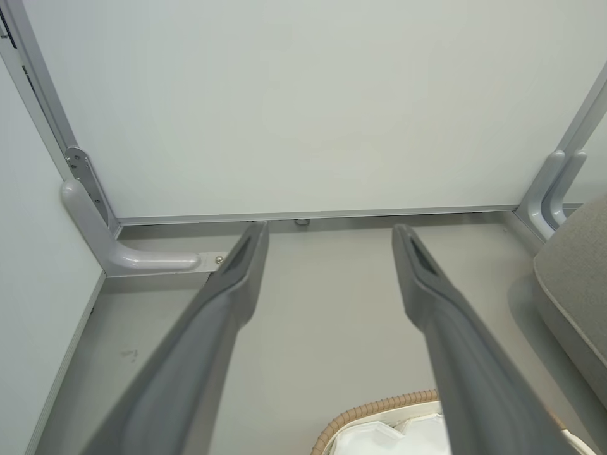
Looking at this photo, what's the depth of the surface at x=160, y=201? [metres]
0.607 metres.

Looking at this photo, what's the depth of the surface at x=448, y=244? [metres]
0.733 metres.

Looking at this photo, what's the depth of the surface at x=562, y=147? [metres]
0.637 metres.

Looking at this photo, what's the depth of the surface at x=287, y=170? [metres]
0.594 metres.

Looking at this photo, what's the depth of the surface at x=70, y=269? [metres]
0.438 metres.

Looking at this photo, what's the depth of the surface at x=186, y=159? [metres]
0.552 metres.

